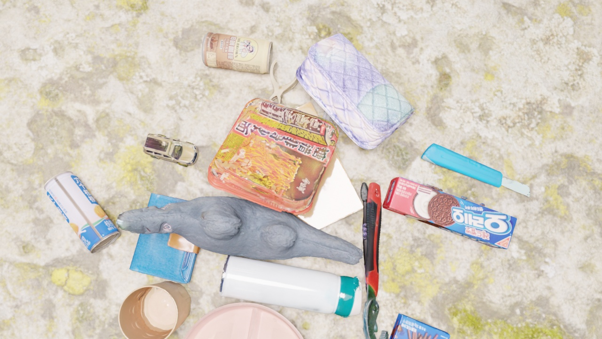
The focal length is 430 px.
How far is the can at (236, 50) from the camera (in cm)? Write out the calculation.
Opposite edges: (202, 48), (270, 58)
True span parallel to the image plane ≈ 12.0 cm
Span in pixels = sqrt((270 - 202)^2 + (58 - 48)^2) = 69 px
Depth = focal length * true span / span in pixels = 430 * 12.0 / 69 = 74.8 cm
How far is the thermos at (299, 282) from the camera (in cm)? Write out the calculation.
Opposite edges: (221, 275), (361, 298)
True span parallel to the image plane ≈ 22.7 cm
Span in pixels = sqrt((361 - 221)^2 + (298 - 275)^2) = 142 px
Depth = focal length * true span / span in pixels = 430 * 22.7 / 142 = 68.7 cm
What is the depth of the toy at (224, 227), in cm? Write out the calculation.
Opposite edges: (121, 213), (362, 253)
True span parallel to the image plane ≈ 37.5 cm
Span in pixels = sqrt((362 - 121)^2 + (253 - 213)^2) = 244 px
Depth = focal length * true span / span in pixels = 430 * 37.5 / 244 = 66.1 cm
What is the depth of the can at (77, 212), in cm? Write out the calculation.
Opposite edges: (55, 176), (108, 245)
True span parallel to the image plane ≈ 14.3 cm
Span in pixels = sqrt((108 - 55)^2 + (245 - 176)^2) = 87 px
Depth = focal length * true span / span in pixels = 430 * 14.3 / 87 = 70.7 cm
